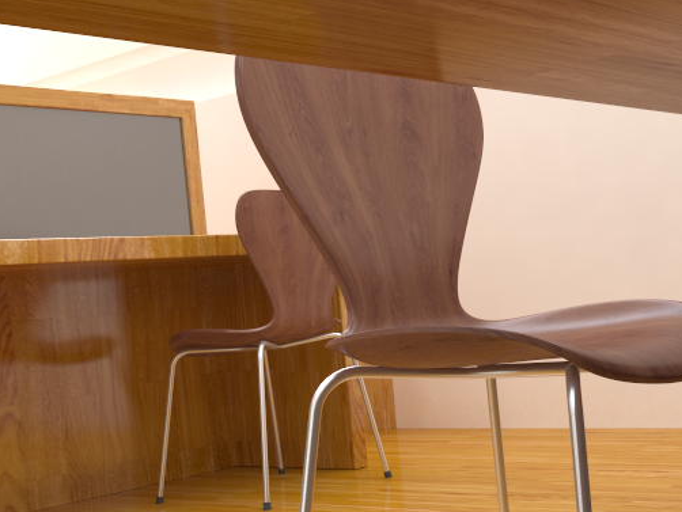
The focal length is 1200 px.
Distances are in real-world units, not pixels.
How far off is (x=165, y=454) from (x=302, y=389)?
1.58 feet

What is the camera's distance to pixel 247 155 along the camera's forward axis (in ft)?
14.3

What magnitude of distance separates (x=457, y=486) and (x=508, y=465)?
29 cm

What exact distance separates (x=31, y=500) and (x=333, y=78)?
74.4 inches

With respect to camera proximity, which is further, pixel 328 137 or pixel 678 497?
pixel 678 497

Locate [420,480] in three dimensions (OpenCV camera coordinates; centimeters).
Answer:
(18, 52, 276)

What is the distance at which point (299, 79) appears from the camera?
1.23m

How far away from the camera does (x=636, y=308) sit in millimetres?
1291

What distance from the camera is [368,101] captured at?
132cm

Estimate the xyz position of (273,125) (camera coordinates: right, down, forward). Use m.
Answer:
(-0.06, -0.12, 1.18)

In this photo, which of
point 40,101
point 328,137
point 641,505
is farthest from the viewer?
point 40,101

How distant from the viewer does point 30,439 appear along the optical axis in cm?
286

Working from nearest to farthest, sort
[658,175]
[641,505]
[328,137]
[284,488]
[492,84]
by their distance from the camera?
[492,84] < [328,137] < [641,505] < [284,488] < [658,175]

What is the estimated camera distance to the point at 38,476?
2868 millimetres

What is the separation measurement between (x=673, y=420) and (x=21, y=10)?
300cm

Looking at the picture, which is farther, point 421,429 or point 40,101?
point 421,429

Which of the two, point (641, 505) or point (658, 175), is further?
point (658, 175)

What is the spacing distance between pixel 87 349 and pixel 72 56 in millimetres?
2288

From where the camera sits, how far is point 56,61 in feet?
16.7

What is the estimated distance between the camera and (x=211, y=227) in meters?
4.49

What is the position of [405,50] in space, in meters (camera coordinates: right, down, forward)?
(0.04, -0.11, 0.66)

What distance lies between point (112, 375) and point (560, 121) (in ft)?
4.78

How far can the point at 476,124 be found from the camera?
1.43 m
